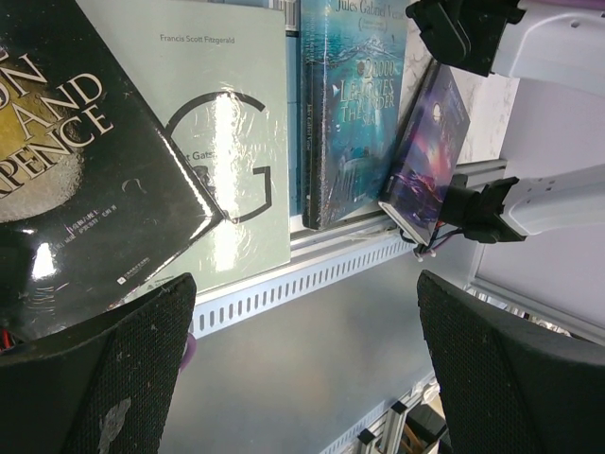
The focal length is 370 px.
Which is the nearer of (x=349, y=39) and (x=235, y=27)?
(x=235, y=27)

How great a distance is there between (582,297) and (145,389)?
89.0cm

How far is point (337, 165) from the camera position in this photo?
361mm

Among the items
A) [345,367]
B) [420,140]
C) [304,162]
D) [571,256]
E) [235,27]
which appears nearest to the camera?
[235,27]

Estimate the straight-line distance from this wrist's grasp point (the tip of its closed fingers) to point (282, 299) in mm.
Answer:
295

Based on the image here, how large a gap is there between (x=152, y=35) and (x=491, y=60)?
0.257 metres

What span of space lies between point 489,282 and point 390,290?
15.72 inches

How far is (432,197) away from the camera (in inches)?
20.94

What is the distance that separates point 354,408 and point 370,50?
1.942ft

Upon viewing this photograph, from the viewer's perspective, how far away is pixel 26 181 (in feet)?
0.665

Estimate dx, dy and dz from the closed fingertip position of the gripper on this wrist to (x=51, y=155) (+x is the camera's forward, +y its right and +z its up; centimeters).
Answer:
(5.7, -14.3, 6.0)

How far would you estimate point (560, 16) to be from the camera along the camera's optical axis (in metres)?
0.261

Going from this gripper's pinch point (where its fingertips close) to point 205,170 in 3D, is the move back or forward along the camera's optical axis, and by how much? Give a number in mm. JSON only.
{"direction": "forward", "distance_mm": 132}

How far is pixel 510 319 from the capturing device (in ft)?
0.304

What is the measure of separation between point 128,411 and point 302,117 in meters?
0.284

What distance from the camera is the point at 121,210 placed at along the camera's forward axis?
0.779ft

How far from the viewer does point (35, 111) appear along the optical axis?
0.195 metres

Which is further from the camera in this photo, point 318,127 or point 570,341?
point 318,127

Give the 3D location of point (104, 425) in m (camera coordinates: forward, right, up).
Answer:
(0.083, -0.046, -0.045)

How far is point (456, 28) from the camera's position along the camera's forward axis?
29.0 centimetres

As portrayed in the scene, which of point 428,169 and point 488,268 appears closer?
point 428,169

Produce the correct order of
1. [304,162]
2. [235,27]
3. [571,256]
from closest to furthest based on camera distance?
[235,27] → [304,162] → [571,256]

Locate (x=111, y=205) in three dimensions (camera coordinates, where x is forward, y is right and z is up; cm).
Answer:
(23.3, -12.5, 1.5)

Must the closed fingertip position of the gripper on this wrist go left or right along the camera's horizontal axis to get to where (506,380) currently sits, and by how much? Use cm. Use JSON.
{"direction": "right", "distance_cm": 4.4}

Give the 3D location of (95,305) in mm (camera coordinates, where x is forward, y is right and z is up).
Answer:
(248, -144, -52)

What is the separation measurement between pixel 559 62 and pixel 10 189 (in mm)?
377

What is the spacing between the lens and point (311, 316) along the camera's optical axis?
0.486 metres
